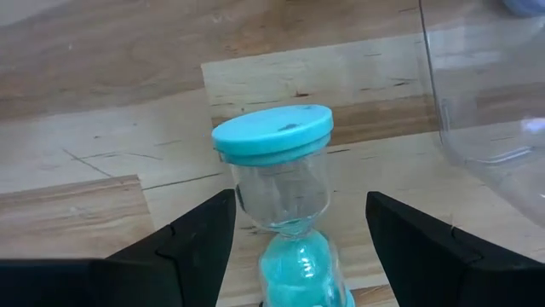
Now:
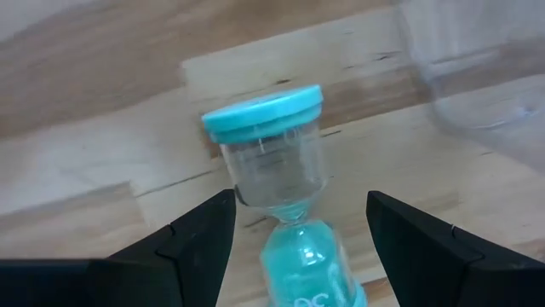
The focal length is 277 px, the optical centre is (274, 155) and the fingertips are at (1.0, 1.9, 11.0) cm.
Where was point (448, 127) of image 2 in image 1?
[451, 158]
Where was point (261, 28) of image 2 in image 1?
[287, 39]
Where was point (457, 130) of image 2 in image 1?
[460, 161]
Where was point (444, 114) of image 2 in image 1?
[451, 145]
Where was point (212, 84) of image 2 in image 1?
[230, 90]
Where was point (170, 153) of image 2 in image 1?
[182, 152]
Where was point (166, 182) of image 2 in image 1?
[175, 178]
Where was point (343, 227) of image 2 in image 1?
[342, 237]
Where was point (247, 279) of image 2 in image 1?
[243, 276]
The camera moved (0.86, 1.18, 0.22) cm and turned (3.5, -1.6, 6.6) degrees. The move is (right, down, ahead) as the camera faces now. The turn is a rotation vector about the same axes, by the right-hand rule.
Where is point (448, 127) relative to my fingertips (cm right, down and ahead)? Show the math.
Same point in image 1: (451, 158)
Lens distortion: small
Corrected for the turn = (451, 158) rotated by (-3.5, 1.6, -6.6) degrees = (462, 154)
Shift in y = 154 - 127 = 27 px
Pixels from centre = 154 - 155 = -1 px
Depth = (focal length * move down - pixels from centre * move ahead) / shift = (277 * 1.18 - (-1) * 0.22) / 27 = (326.86 - (-0.22)) / 27 = 327.08 / 27 = 12.1 cm
Right of the camera = (x - centre x) * depth / focal length = (448 - 274) * 12.1 / 277 = 7.6 cm
Down from the camera = (y - centre y) * depth / focal length = (127 - 155) * 12.1 / 277 = -1.2 cm
Offset = (right, down, depth) - fingertips = (7.6, -1.2, 12.1) - (1.0, 1.9, 11.0) = (6.6, -3.1, 1.1) cm
Between the fingers? no
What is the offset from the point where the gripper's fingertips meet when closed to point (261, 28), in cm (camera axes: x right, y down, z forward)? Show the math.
Same point in image 1: (287, 39)
Lens distortion: small
Corrected for the turn = (287, 39) rotated by (-3.5, 1.6, -6.6) degrees = (282, 57)
Shift in y = 57 - 28 = 29 px
Pixels from centre = 57 - 155 = -98 px
Depth = (focal length * move down - pixels from centre * move ahead) / shift = (277 * 1.18 - (-98) * 0.22) / 29 = (326.86 - (-21.56)) / 29 = 348.42 / 29 = 12.0 cm
Right of the camera = (x - centre x) * depth / focal length = (261 - 274) * 12.0 / 277 = -0.6 cm
Down from the camera = (y - centre y) * depth / focal length = (28 - 155) * 12.0 / 277 = -5.5 cm
Offset = (right, down, depth) - fingertips = (-0.6, -5.5, 12.0) - (1.0, 1.9, 11.0) = (-1.6, -7.4, 1.0) cm
Between the fingers? no
